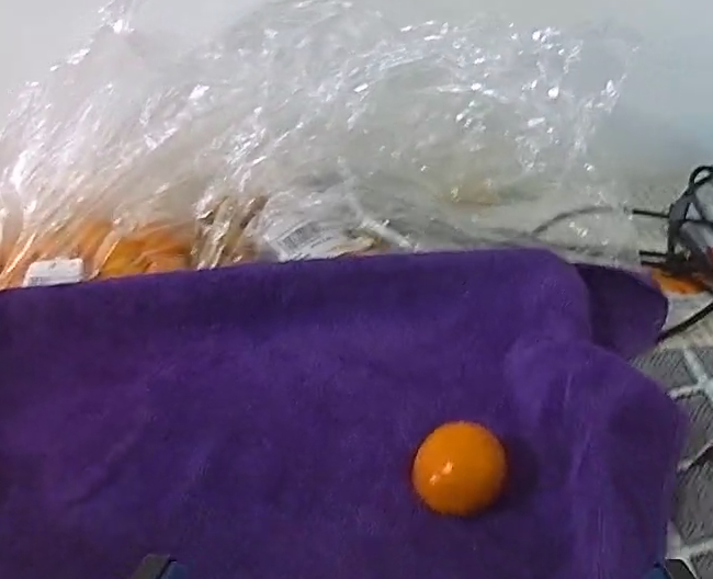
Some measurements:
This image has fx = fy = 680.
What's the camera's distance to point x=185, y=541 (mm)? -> It's about 246 mm away.
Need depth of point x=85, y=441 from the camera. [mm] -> 305 mm from the camera.
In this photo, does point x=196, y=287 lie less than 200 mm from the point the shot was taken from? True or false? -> False
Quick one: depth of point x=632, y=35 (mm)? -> It's roughly 375 mm from the lens.
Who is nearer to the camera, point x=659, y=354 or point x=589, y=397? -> Point x=589, y=397 is in front.
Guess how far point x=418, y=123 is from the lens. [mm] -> It's roughly 400 mm from the lens.
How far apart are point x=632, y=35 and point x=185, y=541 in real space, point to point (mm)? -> Looks like 372 mm.
